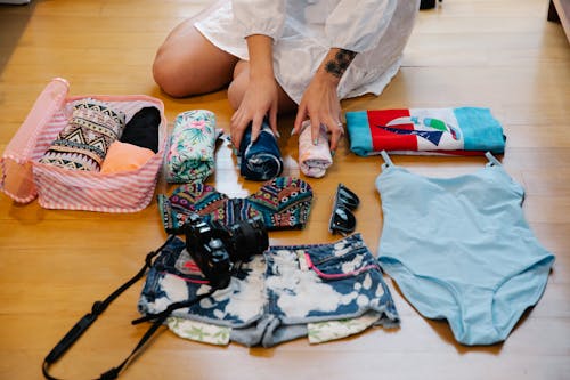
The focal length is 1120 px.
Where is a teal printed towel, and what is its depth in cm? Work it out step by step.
Pixel: (425, 131)
Edges: (348, 130), (503, 134)
Apparent span = sqrt((503 - 348)^2 + (134 - 130)^2) = 155 px
Actual span ≈ 32.3 cm
Depth = focal length * actual span / apparent span = 1120 * 32.3 / 155 = 233.4 cm
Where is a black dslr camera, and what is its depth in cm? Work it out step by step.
Pixel: (224, 245)
Edges: (188, 252), (267, 236)
Apparent span = sqrt((267 - 188)^2 + (252 - 236)^2) = 81 px
Actual span ≈ 14.4 cm
Depth = focal length * actual span / apparent span = 1120 * 14.4 / 81 = 199.1 cm
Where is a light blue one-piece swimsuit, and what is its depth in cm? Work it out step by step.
Pixel: (462, 248)
Edges: (382, 152), (519, 316)
Apparent span = sqrt((519 - 382)^2 + (316 - 152)^2) = 214 px
Actual span ≈ 39.3 cm
Depth = focal length * actual span / apparent span = 1120 * 39.3 / 214 = 205.7 cm
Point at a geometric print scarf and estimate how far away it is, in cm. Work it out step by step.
Pixel: (86, 136)
Edges: (57, 166), (113, 110)
Apparent span = sqrt((113 - 57)^2 + (166 - 110)^2) = 79 px
Actual span ≈ 15.8 cm
Depth = focal length * actual span / apparent span = 1120 * 15.8 / 79 = 224.0 cm
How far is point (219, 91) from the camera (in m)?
2.52
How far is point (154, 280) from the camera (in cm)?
200.0
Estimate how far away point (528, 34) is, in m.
2.74
